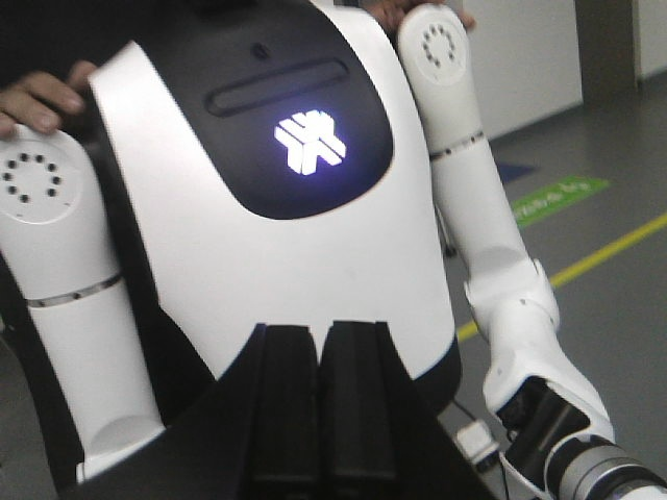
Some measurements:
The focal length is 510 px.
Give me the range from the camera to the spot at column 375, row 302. 47.0cm
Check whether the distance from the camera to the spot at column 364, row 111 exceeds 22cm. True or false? true
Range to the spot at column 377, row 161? 45.8cm
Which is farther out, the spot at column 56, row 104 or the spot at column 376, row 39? the spot at column 376, row 39
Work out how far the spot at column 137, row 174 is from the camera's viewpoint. 42.7cm
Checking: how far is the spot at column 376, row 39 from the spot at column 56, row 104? 29.9cm
